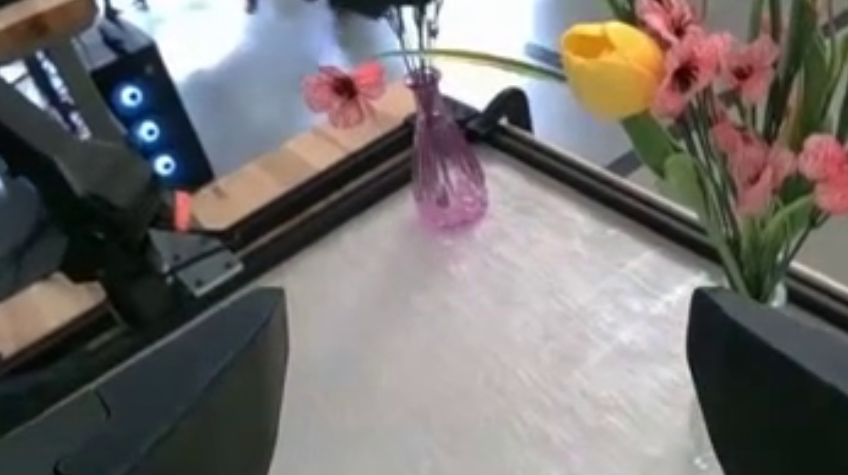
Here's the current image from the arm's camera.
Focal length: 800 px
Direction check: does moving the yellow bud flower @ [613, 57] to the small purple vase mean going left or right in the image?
Left.
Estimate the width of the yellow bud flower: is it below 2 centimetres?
No.
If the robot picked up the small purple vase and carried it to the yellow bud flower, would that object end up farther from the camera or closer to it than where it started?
Closer.
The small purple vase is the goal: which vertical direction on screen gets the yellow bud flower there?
Down.
